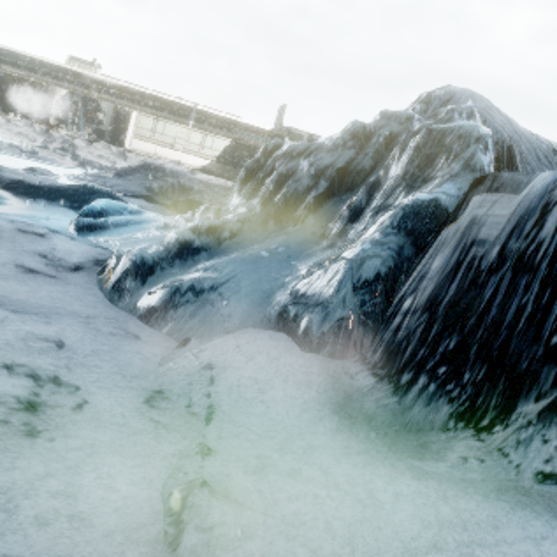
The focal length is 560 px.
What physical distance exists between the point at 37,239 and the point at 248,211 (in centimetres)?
400

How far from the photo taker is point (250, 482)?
4.29 metres

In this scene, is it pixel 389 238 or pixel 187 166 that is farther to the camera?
pixel 187 166

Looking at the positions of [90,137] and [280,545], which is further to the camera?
[90,137]

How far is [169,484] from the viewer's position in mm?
4239

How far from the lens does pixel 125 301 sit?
834 cm

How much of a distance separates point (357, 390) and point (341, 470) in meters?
1.46

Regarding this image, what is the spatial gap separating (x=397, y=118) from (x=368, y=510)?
26.5ft

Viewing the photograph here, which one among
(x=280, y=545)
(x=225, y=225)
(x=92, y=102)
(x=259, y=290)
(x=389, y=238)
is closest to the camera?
(x=280, y=545)

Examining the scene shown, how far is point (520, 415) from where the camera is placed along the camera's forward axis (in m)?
4.68

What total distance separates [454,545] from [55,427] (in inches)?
120

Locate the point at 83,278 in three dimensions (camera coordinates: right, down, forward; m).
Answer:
(-3.22, 0.00, 9.08)

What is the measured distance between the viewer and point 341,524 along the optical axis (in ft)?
12.3

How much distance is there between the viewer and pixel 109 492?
3937 mm

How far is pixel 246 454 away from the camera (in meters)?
4.78

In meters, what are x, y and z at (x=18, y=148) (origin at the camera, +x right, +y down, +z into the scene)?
(-12.77, -6.38, 26.85)

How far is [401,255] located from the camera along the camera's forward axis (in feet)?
22.0

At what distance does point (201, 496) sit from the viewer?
12.8ft

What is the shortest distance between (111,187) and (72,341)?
18.4m

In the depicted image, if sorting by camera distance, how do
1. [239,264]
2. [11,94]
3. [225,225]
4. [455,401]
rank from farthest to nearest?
1. [11,94]
2. [225,225]
3. [239,264]
4. [455,401]

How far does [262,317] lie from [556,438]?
377 centimetres

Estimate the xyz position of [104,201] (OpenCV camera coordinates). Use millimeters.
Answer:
(-4400, -1952, 13923)
